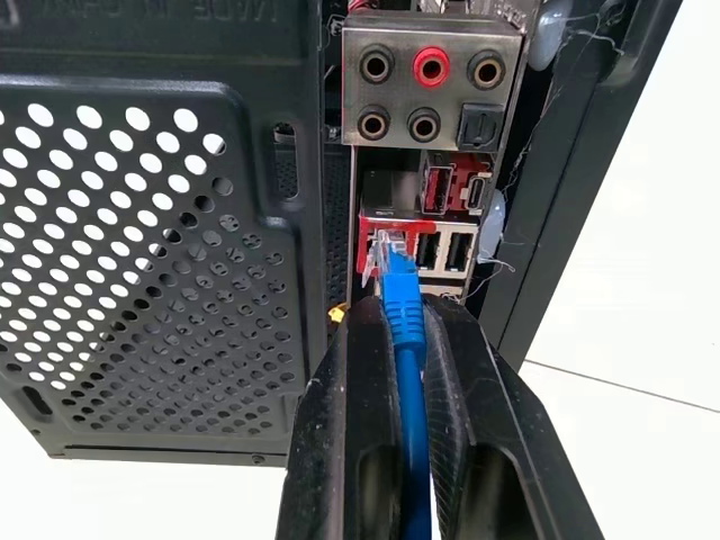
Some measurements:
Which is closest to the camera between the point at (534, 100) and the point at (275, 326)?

The point at (534, 100).

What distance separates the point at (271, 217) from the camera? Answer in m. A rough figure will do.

Around 0.11 m.

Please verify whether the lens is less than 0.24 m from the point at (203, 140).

Yes.

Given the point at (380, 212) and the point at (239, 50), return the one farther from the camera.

The point at (380, 212).

